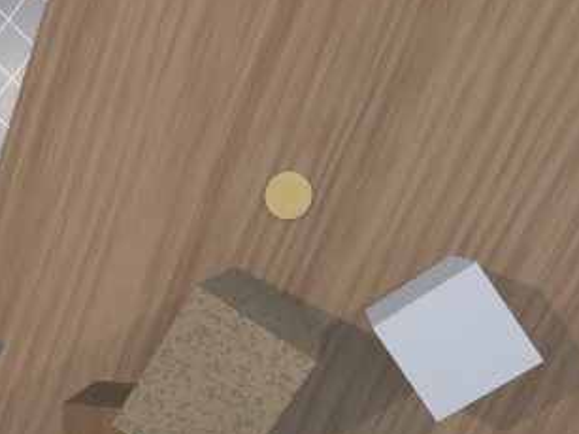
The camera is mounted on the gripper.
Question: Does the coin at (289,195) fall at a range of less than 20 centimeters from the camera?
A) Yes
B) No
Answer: B

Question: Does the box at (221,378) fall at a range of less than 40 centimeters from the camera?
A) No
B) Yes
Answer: B

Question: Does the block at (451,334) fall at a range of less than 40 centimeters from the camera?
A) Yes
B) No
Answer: A

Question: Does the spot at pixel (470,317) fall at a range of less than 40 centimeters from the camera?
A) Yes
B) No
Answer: A

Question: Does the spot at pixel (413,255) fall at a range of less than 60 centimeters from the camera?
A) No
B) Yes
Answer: B

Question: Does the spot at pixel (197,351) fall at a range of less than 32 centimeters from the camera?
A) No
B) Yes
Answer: B

